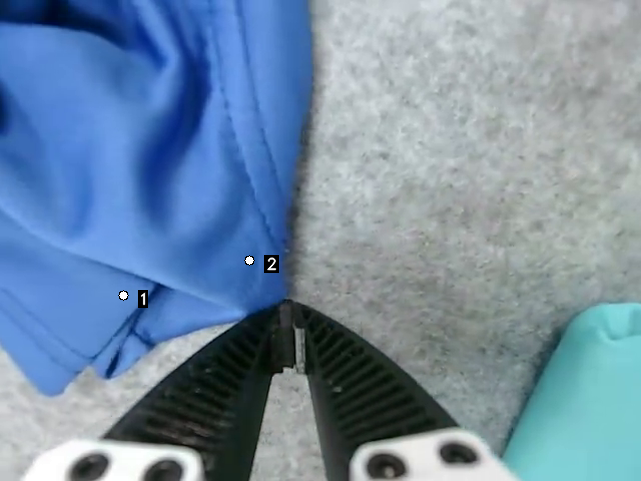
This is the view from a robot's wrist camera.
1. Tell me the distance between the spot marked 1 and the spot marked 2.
3.1 cm
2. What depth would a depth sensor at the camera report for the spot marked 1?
10.4 cm
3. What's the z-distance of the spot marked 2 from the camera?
9.8 cm
